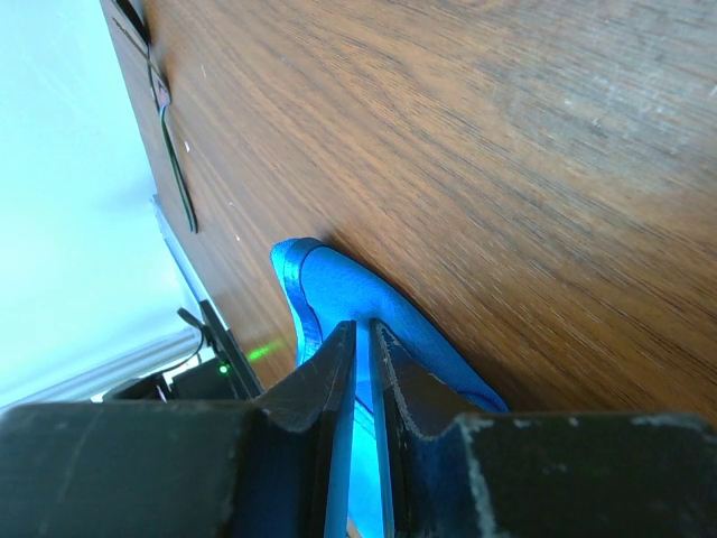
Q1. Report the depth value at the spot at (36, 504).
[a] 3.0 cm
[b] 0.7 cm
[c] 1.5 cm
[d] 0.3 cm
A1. a

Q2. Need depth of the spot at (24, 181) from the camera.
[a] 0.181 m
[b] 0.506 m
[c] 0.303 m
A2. b

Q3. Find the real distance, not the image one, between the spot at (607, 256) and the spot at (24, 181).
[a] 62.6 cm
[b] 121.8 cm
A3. a

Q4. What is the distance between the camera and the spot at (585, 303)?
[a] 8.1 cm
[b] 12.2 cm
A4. a

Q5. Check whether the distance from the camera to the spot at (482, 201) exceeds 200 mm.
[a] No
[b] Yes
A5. a

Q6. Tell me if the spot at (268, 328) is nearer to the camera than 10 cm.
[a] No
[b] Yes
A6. a

